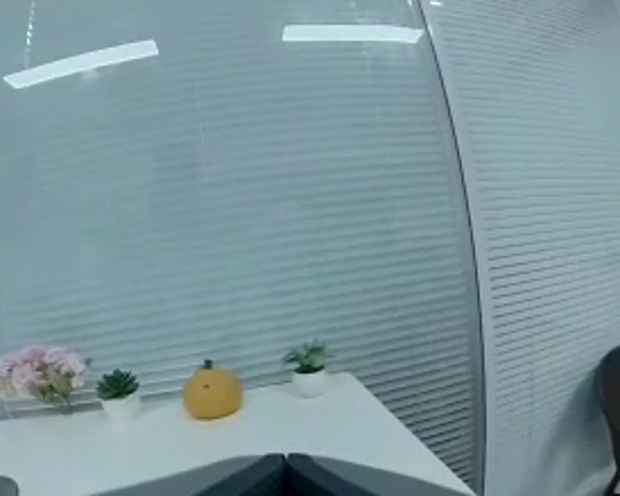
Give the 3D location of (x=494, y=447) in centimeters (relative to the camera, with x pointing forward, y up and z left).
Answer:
(67.8, -46.1, -44.7)

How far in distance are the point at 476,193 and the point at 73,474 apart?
2.873 feet

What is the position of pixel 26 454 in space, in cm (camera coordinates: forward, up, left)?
(37.0, -30.6, 43.9)

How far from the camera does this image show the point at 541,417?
28.54 inches

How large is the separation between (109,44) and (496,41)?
36.00 inches

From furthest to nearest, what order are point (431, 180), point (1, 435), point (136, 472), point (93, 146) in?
point (431, 180) → point (93, 146) → point (1, 435) → point (136, 472)

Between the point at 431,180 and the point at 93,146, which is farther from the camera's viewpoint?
the point at 431,180

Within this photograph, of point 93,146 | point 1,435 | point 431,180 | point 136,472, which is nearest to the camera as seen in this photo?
point 136,472

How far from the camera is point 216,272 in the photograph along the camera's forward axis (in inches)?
24.66

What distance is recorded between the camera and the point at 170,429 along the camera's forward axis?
0.450m

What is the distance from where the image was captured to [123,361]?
1.897 ft

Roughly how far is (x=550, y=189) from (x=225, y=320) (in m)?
0.827

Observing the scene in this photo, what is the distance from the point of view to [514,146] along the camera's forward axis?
753mm

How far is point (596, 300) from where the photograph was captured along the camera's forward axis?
776mm

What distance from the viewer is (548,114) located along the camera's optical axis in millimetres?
786

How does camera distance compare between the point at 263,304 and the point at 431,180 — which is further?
the point at 431,180

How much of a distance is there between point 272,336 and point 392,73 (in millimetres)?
614

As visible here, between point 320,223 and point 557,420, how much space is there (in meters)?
0.818

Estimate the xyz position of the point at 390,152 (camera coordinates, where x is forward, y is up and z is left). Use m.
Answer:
(0.702, 0.199, -0.166)

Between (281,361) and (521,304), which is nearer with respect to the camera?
(281,361)

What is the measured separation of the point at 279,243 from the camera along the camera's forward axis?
651mm

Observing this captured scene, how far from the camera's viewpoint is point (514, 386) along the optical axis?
711 millimetres

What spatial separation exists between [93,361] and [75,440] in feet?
0.578
